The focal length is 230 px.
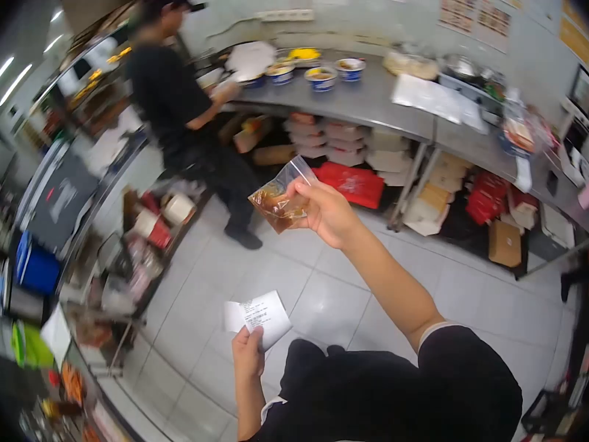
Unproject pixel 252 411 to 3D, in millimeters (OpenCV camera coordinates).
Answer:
(-78, 347, 298)

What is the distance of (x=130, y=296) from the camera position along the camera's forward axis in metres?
1.22

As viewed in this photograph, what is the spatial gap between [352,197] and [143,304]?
167.5 centimetres

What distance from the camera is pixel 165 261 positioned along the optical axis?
1.46 meters

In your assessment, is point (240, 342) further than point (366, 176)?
No

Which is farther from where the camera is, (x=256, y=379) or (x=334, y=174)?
(x=334, y=174)

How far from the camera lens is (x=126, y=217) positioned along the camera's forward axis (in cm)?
141.0

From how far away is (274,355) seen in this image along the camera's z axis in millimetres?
1154

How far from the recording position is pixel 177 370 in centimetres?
115.4

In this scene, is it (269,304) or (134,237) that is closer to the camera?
(269,304)

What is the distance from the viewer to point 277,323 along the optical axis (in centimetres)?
37.8

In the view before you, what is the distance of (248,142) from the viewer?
170.2 centimetres

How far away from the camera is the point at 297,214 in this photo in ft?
1.05

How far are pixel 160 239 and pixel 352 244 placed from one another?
1.57 meters

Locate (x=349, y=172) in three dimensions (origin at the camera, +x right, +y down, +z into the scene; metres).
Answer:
(0.374, -0.329, 1.491)

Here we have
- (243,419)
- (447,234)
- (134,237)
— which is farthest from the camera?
(134,237)

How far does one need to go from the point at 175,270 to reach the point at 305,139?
1.33 m

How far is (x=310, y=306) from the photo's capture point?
1.31 metres

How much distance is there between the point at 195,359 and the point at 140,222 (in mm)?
1039

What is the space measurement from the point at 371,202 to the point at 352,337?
847 millimetres

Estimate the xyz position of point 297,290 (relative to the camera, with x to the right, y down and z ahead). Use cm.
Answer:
(1.9, 43.2, 135.9)

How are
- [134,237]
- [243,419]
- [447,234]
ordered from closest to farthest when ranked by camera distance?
[243,419], [447,234], [134,237]

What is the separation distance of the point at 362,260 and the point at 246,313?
0.752ft
